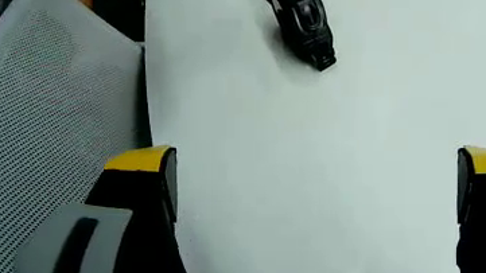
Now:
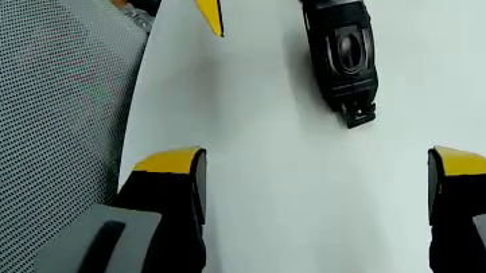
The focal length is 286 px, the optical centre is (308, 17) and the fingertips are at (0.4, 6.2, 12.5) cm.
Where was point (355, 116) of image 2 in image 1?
[322, 61]
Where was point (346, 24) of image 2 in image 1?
out of view
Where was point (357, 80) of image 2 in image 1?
[318, 34]
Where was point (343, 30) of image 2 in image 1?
[303, 1]
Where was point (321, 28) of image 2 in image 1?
[287, 5]
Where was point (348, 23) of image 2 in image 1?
out of view
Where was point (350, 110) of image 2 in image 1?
[318, 58]
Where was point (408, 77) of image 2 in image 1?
[360, 35]
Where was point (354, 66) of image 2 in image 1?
[315, 24]
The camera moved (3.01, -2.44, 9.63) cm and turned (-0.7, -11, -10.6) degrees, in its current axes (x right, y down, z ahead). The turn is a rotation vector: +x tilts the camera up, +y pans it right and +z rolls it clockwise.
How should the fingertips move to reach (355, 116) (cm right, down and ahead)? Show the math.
Same point in image 1: (322, 61)
Lens distortion: too large to triangulate
Depth by eye ≈ 20.8 cm
Right of the camera ≈ 3.6 cm
Down from the camera ≈ 7.5 cm
From the fingertips = (right, down, depth) − fingertips = (3.6, 7.5, 20.8) − (0.4, 6.2, 12.5) = (3.2, 1.3, 8.3) cm
Would closing now pinch that exact spot? no
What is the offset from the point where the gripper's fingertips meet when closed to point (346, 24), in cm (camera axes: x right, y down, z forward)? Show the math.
Same point in image 1: out of view, so can't triangulate
Depth by eye ≈ 20.1 cm
Right of the camera = (x − centre x) × depth / focal length = (346 − 308) × 20.1 / 286 = 2.7 cm
Down from the camera = (y − centre y) × depth / focal length = (24 − 17) × 20.1 / 286 = 0.5 cm
From the fingertips = (right, down, depth) − fingertips = (2.7, 0.5, 20.1) − (0.4, 6.2, 12.5) = (2.3, -5.7, 7.6) cm
Would closing now pinch that exact spot? no
